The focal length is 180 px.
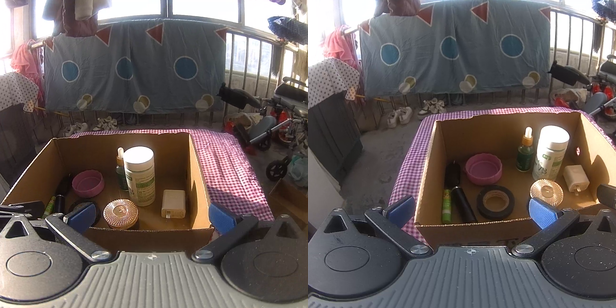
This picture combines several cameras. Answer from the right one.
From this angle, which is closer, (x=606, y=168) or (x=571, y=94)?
(x=606, y=168)

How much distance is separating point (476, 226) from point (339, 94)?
114.0 centimetres

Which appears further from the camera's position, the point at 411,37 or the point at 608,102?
the point at 411,37

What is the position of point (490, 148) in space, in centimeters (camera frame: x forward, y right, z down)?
(35.0, 5.5, -1.1)

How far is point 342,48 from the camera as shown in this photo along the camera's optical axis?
3.623 ft

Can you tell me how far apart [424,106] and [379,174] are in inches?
28.62

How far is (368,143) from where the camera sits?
1.288 metres

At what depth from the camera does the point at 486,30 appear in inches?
44.29

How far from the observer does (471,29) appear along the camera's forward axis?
1.127 metres

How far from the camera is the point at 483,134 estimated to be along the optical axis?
331 millimetres

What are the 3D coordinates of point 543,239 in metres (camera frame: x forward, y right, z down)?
(0.063, 0.034, 0.036)

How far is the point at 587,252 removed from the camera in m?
0.047

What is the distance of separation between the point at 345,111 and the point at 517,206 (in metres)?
1.161

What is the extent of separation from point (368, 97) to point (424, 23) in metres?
0.836

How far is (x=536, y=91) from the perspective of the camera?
147.0 centimetres

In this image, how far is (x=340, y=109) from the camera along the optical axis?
90.3 cm

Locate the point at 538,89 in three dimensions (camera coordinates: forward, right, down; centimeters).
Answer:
(146.1, 70.4, -59.6)

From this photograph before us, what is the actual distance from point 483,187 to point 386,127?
1.354 meters

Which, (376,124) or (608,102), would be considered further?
(376,124)

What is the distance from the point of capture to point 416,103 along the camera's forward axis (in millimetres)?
1574

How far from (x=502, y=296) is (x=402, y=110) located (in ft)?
5.163

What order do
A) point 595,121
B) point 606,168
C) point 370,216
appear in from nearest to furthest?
point 370,216 < point 606,168 < point 595,121

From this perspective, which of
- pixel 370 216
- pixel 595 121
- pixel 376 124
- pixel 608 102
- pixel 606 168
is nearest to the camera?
pixel 370 216
